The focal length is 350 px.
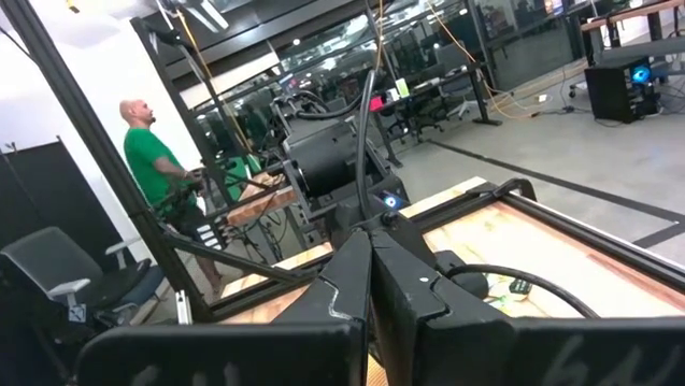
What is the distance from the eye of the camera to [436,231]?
0.779 m

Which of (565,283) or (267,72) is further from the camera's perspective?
(267,72)

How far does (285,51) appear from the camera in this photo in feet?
15.436

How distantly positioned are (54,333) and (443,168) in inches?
137.85

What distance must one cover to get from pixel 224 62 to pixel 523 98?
4115mm

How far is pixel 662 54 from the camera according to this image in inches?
104.66

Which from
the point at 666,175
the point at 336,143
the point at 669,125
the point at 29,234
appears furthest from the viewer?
the point at 669,125

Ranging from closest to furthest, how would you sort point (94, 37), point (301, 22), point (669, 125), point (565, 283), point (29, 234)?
point (565, 283) < point (29, 234) < point (669, 125) < point (94, 37) < point (301, 22)

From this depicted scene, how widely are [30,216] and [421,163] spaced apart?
3680 millimetres

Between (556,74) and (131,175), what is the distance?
224.03 inches

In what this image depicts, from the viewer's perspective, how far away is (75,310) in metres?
2.056

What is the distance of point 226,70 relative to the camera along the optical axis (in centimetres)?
470.4

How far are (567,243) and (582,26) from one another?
12.107ft

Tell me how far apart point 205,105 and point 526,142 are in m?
3.575

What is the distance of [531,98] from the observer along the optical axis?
4.643 meters

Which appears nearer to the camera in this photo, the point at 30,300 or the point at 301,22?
the point at 30,300

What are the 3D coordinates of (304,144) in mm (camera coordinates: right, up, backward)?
(-34, 44, -315)

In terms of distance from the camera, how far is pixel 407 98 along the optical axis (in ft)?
13.736

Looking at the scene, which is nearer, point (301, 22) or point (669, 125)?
point (669, 125)

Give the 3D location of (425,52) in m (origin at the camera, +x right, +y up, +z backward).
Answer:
(1.111, 1.894, -4.684)

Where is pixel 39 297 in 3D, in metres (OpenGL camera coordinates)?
(-1.935, -0.666, -2.205)

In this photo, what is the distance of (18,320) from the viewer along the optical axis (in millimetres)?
2387

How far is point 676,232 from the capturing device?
5.388ft
